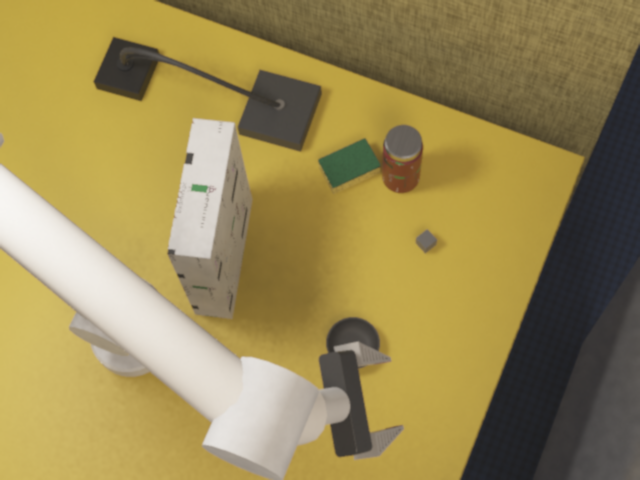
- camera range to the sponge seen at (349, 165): 1.8 metres.
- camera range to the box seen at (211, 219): 1.5 metres.
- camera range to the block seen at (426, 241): 1.8 metres.
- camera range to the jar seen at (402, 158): 1.7 metres.
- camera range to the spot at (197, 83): 1.9 metres.
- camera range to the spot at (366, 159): 1.8 metres.
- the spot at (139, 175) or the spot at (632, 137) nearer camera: The spot at (139, 175).
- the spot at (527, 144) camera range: 1.9 metres.
